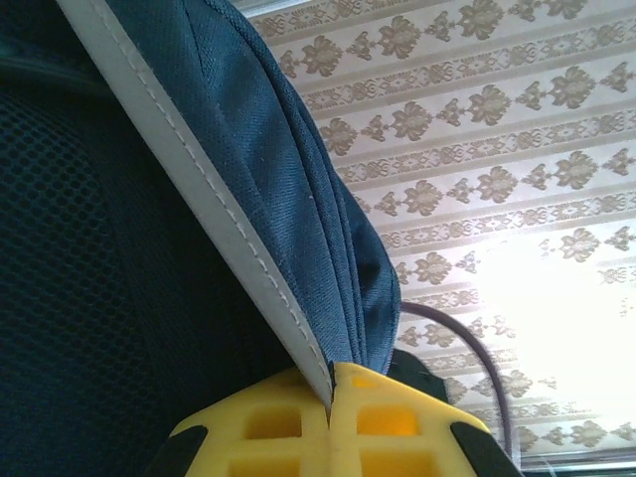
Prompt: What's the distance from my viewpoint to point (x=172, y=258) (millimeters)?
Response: approximately 88 millimeters

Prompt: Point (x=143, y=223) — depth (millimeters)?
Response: approximately 87 millimeters

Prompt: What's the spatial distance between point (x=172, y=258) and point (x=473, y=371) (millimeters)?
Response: approximately 848 millimeters

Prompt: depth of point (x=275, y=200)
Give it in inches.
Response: approximately 3.8 inches

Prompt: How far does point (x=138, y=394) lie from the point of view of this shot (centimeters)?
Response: approximately 8.3 centimeters

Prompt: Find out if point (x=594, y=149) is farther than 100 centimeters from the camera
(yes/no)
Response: no

